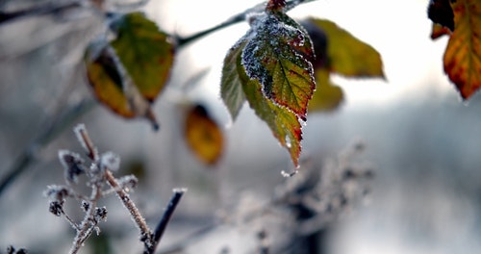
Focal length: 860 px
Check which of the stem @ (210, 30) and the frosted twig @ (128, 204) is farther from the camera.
The stem
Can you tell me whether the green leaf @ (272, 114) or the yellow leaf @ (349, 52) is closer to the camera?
The green leaf
